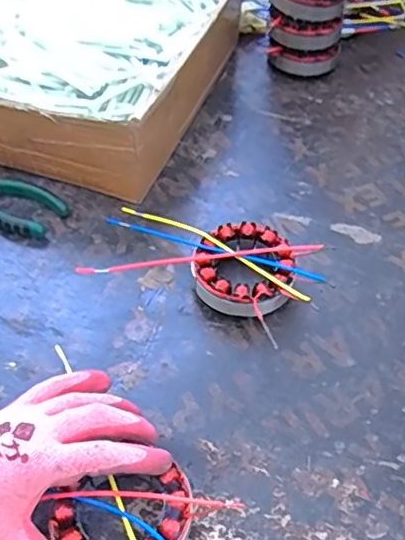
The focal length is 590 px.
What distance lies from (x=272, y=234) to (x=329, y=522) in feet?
0.798

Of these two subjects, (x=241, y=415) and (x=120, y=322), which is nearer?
(x=241, y=415)

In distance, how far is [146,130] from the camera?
0.536 m

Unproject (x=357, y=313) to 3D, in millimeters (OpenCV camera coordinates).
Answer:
(132, 38, 494)

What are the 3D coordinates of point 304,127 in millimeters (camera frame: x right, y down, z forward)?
(113, -155, 666)

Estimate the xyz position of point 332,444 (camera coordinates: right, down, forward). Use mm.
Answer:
(94, 127, 413)

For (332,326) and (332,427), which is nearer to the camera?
(332,427)

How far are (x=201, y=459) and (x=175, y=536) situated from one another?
0.070 metres

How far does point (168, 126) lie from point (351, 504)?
0.388 metres

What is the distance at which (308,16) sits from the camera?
67.2 centimetres

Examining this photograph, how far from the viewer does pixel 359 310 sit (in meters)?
0.496

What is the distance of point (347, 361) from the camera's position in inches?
18.14

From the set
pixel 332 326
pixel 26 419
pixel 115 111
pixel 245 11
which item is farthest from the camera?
pixel 245 11

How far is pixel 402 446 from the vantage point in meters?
0.411

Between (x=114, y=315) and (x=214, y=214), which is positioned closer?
(x=114, y=315)

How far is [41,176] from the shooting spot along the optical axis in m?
0.593

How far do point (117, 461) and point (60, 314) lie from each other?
0.177m

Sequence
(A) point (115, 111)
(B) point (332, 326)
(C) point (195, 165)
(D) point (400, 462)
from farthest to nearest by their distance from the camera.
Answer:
(C) point (195, 165)
(A) point (115, 111)
(B) point (332, 326)
(D) point (400, 462)

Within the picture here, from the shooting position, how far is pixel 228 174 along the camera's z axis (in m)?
0.611

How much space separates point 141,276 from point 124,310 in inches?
1.49

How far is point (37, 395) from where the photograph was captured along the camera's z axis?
0.382 metres

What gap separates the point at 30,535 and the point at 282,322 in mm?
253

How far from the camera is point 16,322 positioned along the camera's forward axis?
0.482m
